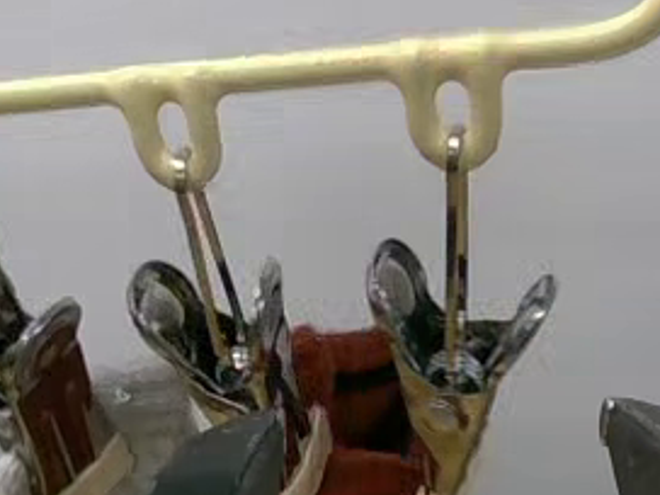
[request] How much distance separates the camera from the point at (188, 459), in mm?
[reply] ~86 mm
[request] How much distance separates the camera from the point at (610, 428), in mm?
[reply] ~107 mm
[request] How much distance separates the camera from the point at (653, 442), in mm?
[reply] ~91 mm
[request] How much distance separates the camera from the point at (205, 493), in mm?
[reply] ~79 mm
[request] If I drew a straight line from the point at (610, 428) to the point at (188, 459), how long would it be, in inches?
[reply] ~2.0 in
